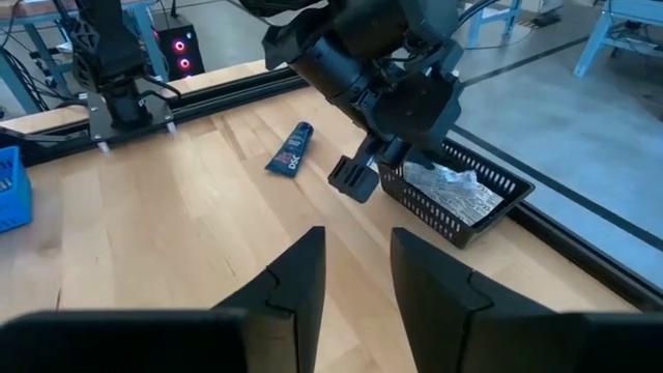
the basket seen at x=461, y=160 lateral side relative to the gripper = right
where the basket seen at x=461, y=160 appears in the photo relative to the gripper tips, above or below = above
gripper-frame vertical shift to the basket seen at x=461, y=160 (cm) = 6.8 down
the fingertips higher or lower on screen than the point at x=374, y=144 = lower
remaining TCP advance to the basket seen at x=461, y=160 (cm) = 32.6
